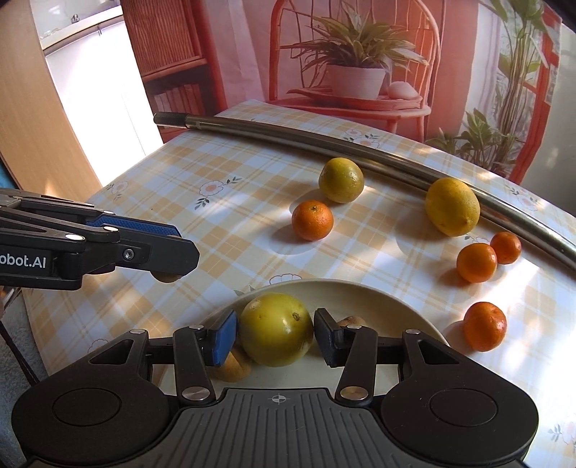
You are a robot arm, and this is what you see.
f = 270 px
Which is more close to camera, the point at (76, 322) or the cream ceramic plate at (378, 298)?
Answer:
cream ceramic plate at (378, 298)
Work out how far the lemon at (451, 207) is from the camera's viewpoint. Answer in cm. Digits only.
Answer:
20.5
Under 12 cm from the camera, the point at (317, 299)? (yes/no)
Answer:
no
